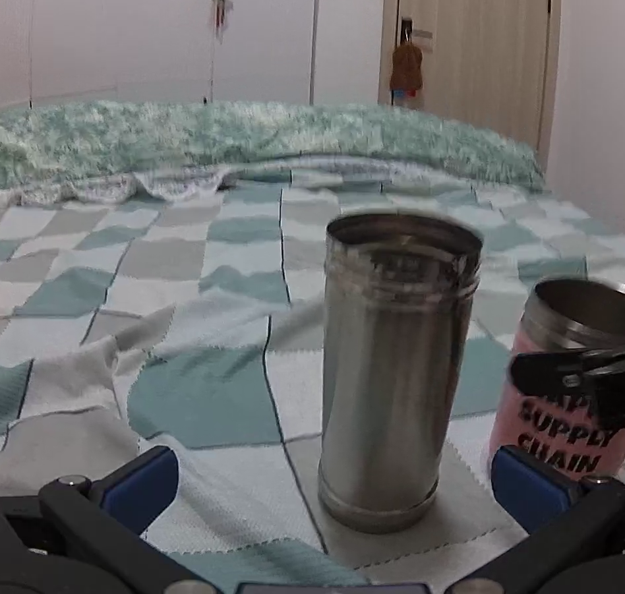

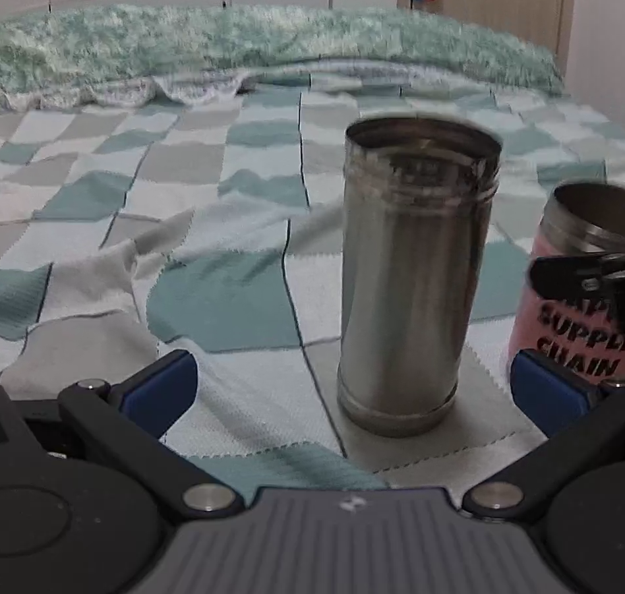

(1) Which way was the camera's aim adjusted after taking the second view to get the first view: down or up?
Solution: Up.
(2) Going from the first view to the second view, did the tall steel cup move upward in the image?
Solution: Yes.
